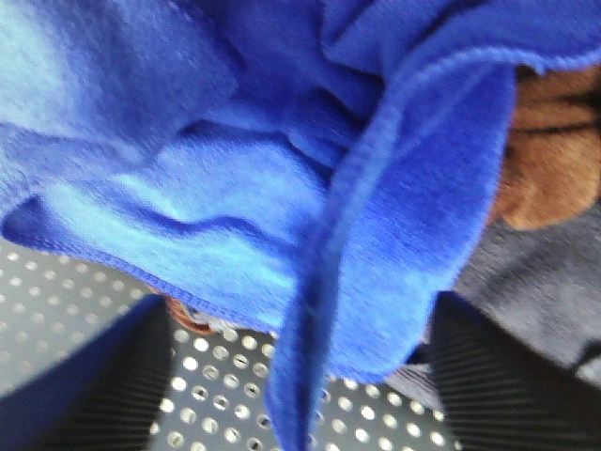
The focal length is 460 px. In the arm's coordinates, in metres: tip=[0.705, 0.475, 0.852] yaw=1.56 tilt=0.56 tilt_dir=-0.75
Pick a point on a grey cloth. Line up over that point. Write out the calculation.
Grey cloth: pixel (526, 283)
Going straight down, the gripper lands at: (338, 242)
Error right in the image ≈ 0.059 m
Error up in the image ≈ -0.015 m
Image right, in the arm's axes = (cos(yaw), sin(yaw)) = (cos(1.56), sin(1.56)) = (0.011, 1.000)
Image up, in the arm's axes = (-sin(yaw), cos(yaw)) = (-1.000, 0.011)
Move = error right * image right + error up * image up = 0.059 * (0.011, 1.000) + (-0.015) * (-1.000, 0.011) = (0.016, 0.059) m
New position = tip + move = (0.705, 0.475) + (0.016, 0.059) = (0.721, 0.534) m
Length of the move = sqrt(0.016^2 + 0.059^2) = 0.061 m
Lined up before moving (within 0.02 m)? 0.061 >= 0.02, so no
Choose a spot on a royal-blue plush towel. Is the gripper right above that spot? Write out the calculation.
Royal-blue plush towel: pixel (283, 188)
Going straight down, the gripper lands at: (338, 242)
Error right in the image ≈ -0.027 m
Error up in the image ≈ -0.003 m
Image right, in the arm's axes = (cos(yaw), sin(yaw)) = (cos(1.56), sin(1.56)) = (0.011, 1.000)
Image up, in the arm's axes = (-sin(yaw), cos(yaw)) = (-1.000, 0.011)
Move = error right * image right + error up * image up = -0.027 * (0.011, 1.000) + (-0.003) * (-1.000, 0.011) = (0.003, -0.027) m
New position = tip + move = (0.705, 0.475) + (0.003, -0.027) = (0.708, 0.448) m
Length of the move = sqrt(0.003^2 + (-0.027)^2) = 0.027 m
Lined up (within 0.02 m)? 0.027 >= 0.02, so no
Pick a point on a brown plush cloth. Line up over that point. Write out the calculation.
Brown plush cloth: pixel (549, 160)
Going straight down, the gripper lands at: (338, 242)
Error right in the image ≈ 0.051 m
Error up in the image ≈ 0.024 m
Image right, in the arm's axes = (cos(yaw), sin(yaw)) = (cos(1.56), sin(1.56)) = (0.011, 1.000)
Image up, in the arm's axes = (-sin(yaw), cos(yaw)) = (-1.000, 0.011)
Move = error right * image right + error up * image up = 0.051 * (0.011, 1.000) + 0.024 * (-1.000, 0.011) = (-0.023, 0.051) m
New position = tip + move = (0.705, 0.475) + (-0.023, 0.051) = (0.682, 0.526) m
Length of the move = sqrt((-0.023)^2 + 0.051^2) = 0.056 m
Lined up before moving (within 0.02 m)? 0.056 >= 0.02, so no
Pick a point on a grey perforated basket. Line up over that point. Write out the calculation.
Grey perforated basket: pixel (217, 396)
Going straight down, the gripper lands at: (338, 242)
Error right in the image ≈ -0.040 m
Error up in the image ≈ -0.100 m
Image right, in the arm's axes = (cos(yaw), sin(yaw)) = (cos(1.56), sin(1.56)) = (0.011, 1.000)
Image up, in the arm's axes = (-sin(yaw), cos(yaw)) = (-1.000, 0.011)
Move = error right * image right + error up * image up = -0.040 * (0.011, 1.000) + (-0.100) * (-1.000, 0.011) = (0.100, -0.041) m
New position = tip + move = (0.705, 0.475) + (0.100, -0.041) = (0.805, 0.434) m
Length of the move = sqrt(0.100^2 + (-0.041)^2) = 0.108 m
Lined up before moving (within 0.02 m)? 0.108 >= 0.02, so no
